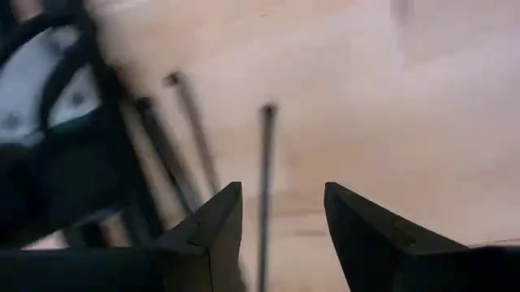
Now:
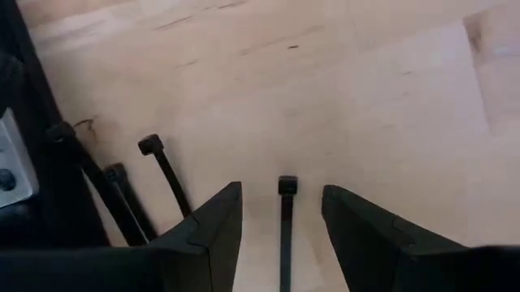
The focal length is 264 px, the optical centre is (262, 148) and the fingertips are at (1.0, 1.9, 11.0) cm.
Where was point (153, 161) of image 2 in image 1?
[172, 93]
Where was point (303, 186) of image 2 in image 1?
[281, 109]
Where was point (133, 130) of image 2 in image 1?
[158, 70]
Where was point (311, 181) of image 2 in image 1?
[287, 105]
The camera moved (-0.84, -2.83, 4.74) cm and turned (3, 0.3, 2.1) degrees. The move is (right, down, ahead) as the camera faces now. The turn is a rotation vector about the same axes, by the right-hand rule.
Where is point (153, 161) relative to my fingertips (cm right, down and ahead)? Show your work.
Match in image 1: (172, 93)
Lens distortion: small
Corrected for the turn = (172, 93) rotated by (-3, -0.3, -2.1) degrees = (170, 111)
Disparity in y = 111 - 161 = -50 px
Pixels from centre = 111 - 148 = -37 px
Depth = (focal length · move down - pixels from centre · move ahead) / disparity = (264 · (-2.83) - (-37) · 4.74) / (-50) = (-747.12 - (-175.38)) / (-50) = -571.74 / (-50) = 11.4 cm
Right of the camera = (x - centre x) · depth / focal length = (153 - 262) · 11.4 / 264 = -4.7 cm
Down from the camera = (y - centre y) · depth / focal length = (161 - 148) · 11.4 / 264 = 0.6 cm
Offset = (right, down, depth) - fingertips = (-4.7, 0.6, 11.4) - (1.0, 1.9, 11.0) = (-5.7, -1.3, 0.4) cm
Is that point where the fingertips would close? no
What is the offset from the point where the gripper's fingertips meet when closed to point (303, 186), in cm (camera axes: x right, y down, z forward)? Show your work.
Match in image 1: (281, 109)
Lens distortion: small
Corrected for the turn = (281, 109) rotated by (-3, -0.3, -2.1) degrees = (278, 122)
Disparity in y = 122 - 186 = -64 px
Pixels from centre = 122 - 148 = -26 px
Depth = (focal length · move down - pixels from centre · move ahead) / disparity = (264 · (-2.83) - (-26) · 4.74) / (-64) = (-747.12 - (-123.24)) / (-64) = -623.88 / (-64) = 9.7 cm
Right of the camera = (x - centre x) · depth / focal length = (303 - 262) · 9.7 / 264 = 1.5 cm
Down from the camera = (y - centre y) · depth / focal length = (186 - 148) · 9.7 / 264 = 1.4 cm
Offset = (right, down, depth) - fingertips = (1.5, 1.4, 9.7) - (1.0, 1.9, 11.0) = (0.5, -0.5, -1.3) cm
Is that point where the fingertips would close? yes
